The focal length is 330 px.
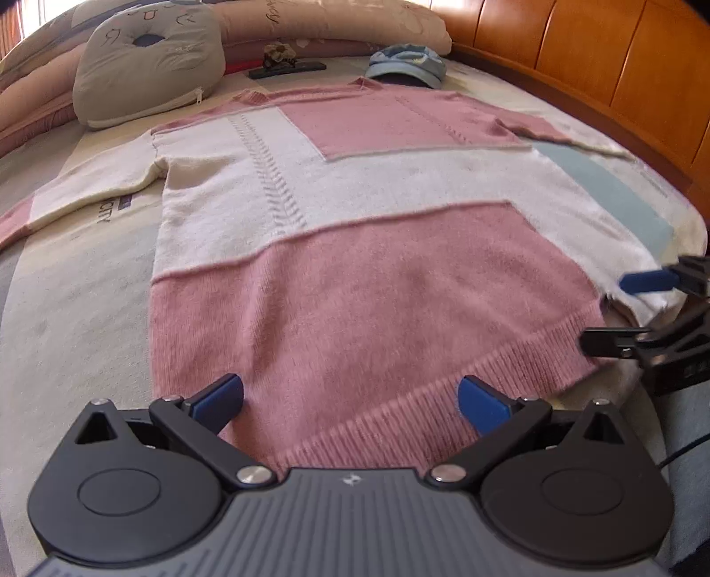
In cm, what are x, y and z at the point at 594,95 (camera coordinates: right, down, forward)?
(61.6, -51.6, 54.0)

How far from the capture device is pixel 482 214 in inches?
9.64

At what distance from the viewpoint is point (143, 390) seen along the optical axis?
141 millimetres

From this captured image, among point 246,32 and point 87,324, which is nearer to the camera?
point 87,324

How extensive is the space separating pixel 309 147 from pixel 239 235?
144mm

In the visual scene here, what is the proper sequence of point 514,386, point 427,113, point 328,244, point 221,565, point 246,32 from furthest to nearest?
point 246,32 > point 427,113 > point 328,244 > point 514,386 > point 221,565

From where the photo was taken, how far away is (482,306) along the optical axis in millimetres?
183

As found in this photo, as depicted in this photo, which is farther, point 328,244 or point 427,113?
point 427,113

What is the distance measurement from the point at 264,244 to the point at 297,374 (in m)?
0.095

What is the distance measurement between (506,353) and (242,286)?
0.153 meters

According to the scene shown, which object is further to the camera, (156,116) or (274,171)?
(156,116)

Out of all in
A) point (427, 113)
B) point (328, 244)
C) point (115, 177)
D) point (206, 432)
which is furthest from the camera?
point (427, 113)

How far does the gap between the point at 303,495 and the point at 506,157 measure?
38.9 cm

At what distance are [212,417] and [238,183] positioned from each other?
0.211m

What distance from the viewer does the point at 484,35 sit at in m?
0.737

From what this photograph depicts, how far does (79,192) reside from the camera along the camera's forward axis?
25.3 centimetres

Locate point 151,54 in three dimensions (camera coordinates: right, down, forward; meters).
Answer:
(-0.353, -0.433, 0.382)

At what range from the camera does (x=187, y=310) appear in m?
0.169

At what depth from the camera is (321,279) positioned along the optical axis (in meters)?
0.187

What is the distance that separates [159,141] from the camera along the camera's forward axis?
0.320 meters

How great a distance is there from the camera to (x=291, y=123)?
0.349 m

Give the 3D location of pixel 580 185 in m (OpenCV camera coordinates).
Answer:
(0.286, -0.141, 0.320)

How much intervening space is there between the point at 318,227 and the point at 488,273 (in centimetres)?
11.7
